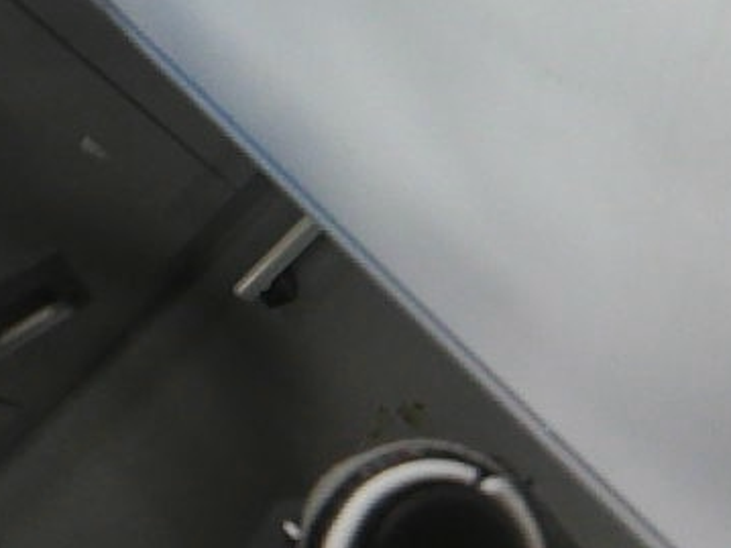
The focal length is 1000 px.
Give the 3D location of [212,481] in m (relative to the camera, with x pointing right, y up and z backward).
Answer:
(-0.197, -0.268, -1.295)

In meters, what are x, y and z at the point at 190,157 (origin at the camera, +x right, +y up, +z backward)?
(-0.212, 0.140, -1.226)

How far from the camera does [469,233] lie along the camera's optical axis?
46.9 centimetres

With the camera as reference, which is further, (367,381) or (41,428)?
(41,428)

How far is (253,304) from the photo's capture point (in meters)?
1.357

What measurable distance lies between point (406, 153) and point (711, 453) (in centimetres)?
19.5

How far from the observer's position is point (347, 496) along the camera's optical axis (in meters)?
0.093

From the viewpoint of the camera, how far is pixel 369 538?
0.089 meters

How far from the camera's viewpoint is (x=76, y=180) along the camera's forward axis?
1.137 meters

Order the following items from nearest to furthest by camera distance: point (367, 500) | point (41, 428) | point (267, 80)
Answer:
point (367, 500) → point (267, 80) → point (41, 428)

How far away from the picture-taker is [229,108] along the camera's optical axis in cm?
63.7

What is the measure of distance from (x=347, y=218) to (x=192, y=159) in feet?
2.276

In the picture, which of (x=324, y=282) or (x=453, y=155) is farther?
(x=324, y=282)

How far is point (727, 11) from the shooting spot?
296 millimetres

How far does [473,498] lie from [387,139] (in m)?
0.409

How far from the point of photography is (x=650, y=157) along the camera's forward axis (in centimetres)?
35.0

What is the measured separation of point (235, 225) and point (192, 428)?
0.277 meters

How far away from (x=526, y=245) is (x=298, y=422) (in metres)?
0.881

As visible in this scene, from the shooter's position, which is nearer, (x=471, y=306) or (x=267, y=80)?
(x=471, y=306)

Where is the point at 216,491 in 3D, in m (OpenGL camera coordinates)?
(-0.191, -0.280, -1.288)

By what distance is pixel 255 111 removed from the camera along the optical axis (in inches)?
23.72

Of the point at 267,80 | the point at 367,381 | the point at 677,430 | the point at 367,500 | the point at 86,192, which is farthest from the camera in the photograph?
the point at 367,381

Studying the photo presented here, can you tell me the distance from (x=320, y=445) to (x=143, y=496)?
25.4 cm
